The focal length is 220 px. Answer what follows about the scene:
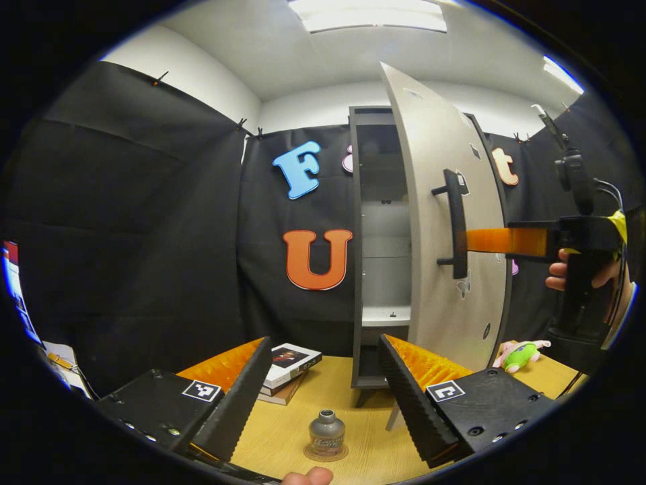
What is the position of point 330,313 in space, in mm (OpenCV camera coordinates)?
(31, 334, 849)

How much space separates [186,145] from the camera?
2.381 feet

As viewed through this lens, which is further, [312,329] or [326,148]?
[326,148]

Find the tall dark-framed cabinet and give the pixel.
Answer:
(367,242)

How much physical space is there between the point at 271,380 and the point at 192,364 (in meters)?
0.531

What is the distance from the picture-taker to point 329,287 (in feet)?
2.831

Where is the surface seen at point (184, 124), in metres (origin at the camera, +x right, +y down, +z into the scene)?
(-0.634, -0.604, 0.687)

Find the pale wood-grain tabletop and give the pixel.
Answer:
(367, 444)

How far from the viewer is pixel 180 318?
67.9 centimetres

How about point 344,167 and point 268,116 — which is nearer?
point 344,167

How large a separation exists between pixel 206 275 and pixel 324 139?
3.215 feet

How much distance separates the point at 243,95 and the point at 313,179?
1.613 meters

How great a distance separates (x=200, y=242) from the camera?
80.8cm

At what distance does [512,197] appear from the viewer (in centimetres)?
79.0

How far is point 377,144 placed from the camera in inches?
25.09

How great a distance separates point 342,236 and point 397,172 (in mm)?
369

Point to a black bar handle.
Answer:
(457, 225)

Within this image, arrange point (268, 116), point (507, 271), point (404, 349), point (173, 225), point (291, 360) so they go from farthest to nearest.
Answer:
point (268, 116), point (173, 225), point (291, 360), point (507, 271), point (404, 349)

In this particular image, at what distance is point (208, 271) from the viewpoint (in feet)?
2.714

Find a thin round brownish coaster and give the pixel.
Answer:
[313, 455]

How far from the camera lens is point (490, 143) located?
0.851 m
